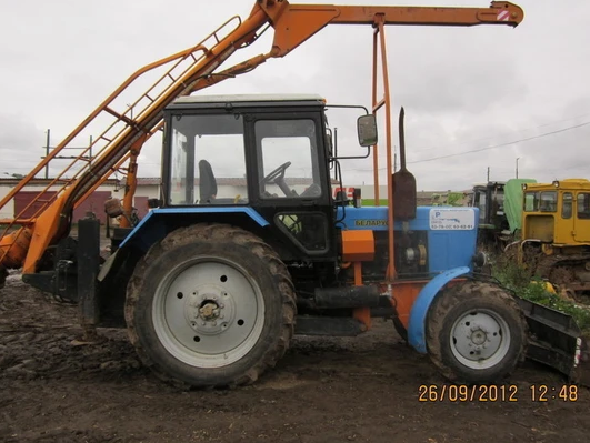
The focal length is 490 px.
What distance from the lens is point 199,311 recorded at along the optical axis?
4.12 metres

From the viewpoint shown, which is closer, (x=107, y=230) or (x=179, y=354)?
(x=179, y=354)

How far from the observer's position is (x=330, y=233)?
435 cm

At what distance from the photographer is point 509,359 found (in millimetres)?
4058

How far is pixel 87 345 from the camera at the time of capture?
209 inches

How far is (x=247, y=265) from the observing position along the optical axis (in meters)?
4.01

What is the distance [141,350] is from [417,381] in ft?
7.72

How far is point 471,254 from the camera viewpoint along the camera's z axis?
479 centimetres

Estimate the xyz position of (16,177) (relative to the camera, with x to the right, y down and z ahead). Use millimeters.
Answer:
(-20792, -3316, 36361)

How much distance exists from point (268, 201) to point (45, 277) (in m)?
2.15

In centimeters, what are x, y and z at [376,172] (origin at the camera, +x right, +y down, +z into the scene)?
(81, -49, 491)

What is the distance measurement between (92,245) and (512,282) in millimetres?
6915

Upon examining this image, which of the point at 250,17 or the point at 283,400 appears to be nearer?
the point at 283,400

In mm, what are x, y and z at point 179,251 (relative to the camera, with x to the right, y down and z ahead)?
(-948, 245, 4030)

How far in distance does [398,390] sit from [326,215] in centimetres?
157

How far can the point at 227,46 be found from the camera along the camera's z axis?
4899 millimetres

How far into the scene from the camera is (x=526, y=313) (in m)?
4.69

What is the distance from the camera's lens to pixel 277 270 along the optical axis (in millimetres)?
4021

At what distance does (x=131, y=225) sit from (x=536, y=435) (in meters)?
4.17

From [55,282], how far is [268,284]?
6.53 feet

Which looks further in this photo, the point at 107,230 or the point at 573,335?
the point at 107,230
